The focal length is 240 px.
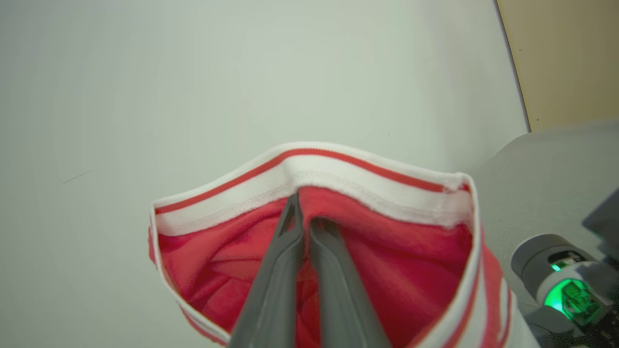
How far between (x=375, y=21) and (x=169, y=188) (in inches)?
40.31

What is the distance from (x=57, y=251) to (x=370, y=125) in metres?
1.046

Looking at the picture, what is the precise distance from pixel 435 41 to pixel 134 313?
5.273ft

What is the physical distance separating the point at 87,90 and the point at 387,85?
1.018m

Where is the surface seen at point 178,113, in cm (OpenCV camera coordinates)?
(-37.9, -20.7, 67.6)

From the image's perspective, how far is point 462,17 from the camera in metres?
1.225

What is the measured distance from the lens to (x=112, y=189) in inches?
23.75

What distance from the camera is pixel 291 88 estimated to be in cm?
81.8

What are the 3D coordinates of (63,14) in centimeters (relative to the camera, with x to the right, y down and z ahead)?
(-64.9, -45.0, 56.4)

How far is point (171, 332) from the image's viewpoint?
642 mm

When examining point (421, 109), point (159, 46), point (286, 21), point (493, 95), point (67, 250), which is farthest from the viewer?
point (493, 95)

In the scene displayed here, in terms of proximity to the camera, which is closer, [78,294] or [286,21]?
[78,294]

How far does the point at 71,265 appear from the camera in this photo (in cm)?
55.8

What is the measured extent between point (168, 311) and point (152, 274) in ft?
0.372

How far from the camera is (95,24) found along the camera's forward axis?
23.40 inches

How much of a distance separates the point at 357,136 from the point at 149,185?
0.718 metres

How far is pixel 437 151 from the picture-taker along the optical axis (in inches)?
43.75

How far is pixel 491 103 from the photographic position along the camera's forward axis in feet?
4.316

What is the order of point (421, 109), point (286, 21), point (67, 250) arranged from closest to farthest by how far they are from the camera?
point (67, 250) < point (286, 21) < point (421, 109)

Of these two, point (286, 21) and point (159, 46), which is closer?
point (159, 46)

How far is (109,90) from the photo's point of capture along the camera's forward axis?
1.990ft

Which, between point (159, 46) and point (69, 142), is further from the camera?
point (159, 46)

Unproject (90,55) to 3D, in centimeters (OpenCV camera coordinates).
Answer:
(-58.1, -34.5, 59.1)
